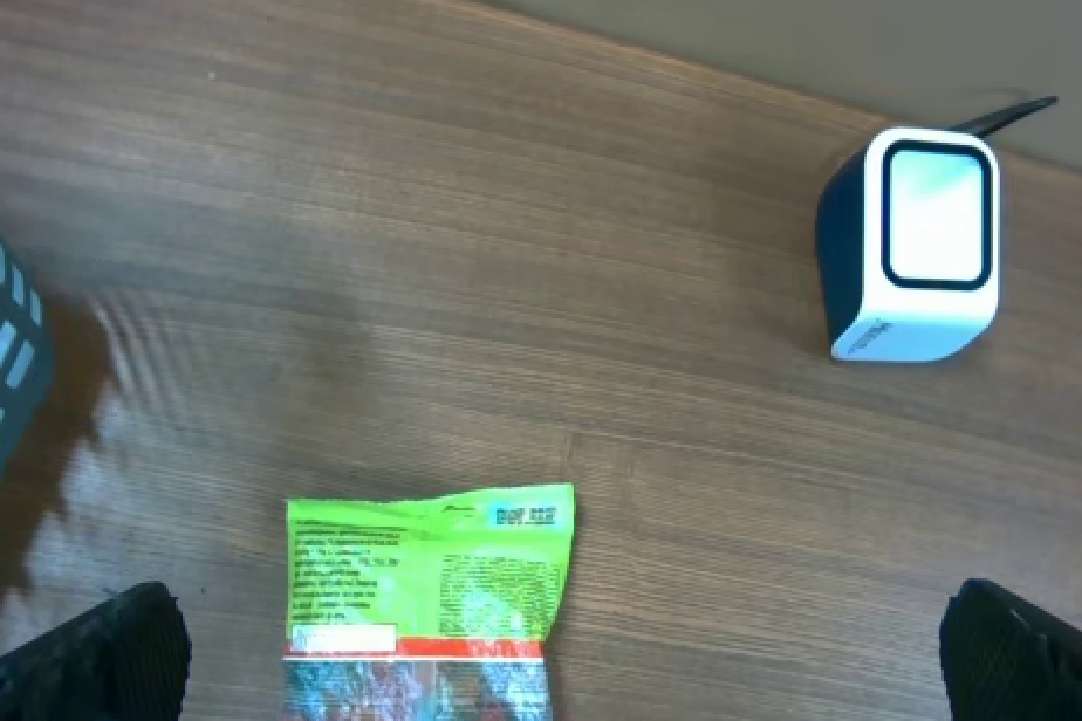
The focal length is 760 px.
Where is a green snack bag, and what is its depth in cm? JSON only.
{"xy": [429, 577], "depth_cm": 36.3}
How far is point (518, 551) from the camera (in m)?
0.379
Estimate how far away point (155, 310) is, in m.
0.408
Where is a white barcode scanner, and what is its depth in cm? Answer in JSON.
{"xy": [907, 211], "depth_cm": 42.8}
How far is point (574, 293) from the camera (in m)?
0.458
